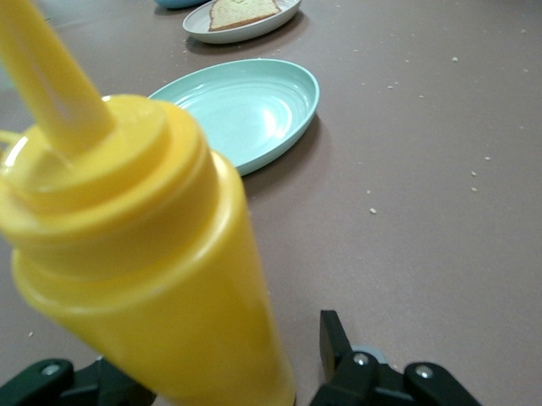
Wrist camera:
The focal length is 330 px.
Q1. Moving sideways, through which edge could the yellow squeeze bottle at (x=124, y=223) leave the frame only after the longer trip: right or left?
A1. right

Q2. If the camera pans left, does the yellow squeeze bottle at (x=124, y=223) leave the frame later or earlier than whatever is at the centre right now?
A2. later

